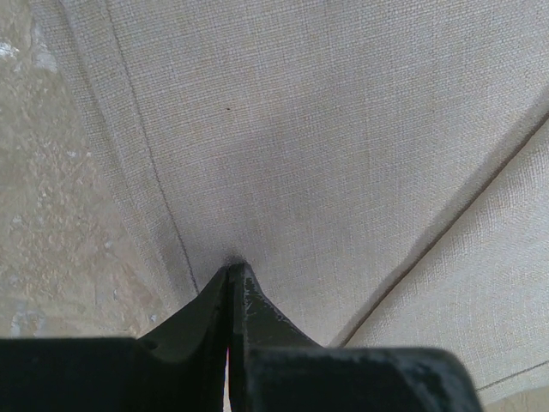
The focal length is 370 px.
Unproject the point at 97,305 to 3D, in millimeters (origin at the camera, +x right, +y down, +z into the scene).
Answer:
(-72, 41, 146)

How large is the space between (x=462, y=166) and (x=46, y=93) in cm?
15.0

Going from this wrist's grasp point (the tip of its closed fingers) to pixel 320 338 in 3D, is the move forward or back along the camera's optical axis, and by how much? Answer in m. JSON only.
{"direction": "forward", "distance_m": 0.024}

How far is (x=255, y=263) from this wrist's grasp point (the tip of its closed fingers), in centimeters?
0.8

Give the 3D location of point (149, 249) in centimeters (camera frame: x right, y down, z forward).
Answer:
(-4.8, 1.6, 13.8)

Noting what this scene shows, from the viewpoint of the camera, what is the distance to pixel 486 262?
165 mm

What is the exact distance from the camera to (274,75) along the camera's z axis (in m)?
0.120

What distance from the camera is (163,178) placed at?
5.02 inches

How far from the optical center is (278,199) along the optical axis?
0.454ft

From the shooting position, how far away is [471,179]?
0.150 metres

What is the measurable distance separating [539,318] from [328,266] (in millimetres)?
115

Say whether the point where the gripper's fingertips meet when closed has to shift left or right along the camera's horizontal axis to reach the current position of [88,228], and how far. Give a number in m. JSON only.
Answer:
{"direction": "left", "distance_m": 0.053}

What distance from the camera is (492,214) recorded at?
15.5 cm

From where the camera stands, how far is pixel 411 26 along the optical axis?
0.400 ft

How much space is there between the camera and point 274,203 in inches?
5.47

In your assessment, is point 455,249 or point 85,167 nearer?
point 85,167

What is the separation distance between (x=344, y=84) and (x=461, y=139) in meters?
0.052

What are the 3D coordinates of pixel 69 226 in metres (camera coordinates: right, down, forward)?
(-0.074, 0.007, 0.130)

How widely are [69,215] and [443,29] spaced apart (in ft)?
0.471

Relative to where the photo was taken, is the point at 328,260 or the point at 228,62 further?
the point at 328,260

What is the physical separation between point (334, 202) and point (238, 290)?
0.171ft

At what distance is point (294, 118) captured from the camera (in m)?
0.127

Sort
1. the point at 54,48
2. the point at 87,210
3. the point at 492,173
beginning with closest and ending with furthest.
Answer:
the point at 54,48
the point at 87,210
the point at 492,173

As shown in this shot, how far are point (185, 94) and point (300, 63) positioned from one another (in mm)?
39

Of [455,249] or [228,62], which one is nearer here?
[228,62]

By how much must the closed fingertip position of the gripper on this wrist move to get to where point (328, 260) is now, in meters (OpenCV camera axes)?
(0.038, -0.004, 0.007)

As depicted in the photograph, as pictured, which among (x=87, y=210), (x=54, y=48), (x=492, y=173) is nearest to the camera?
(x=54, y=48)
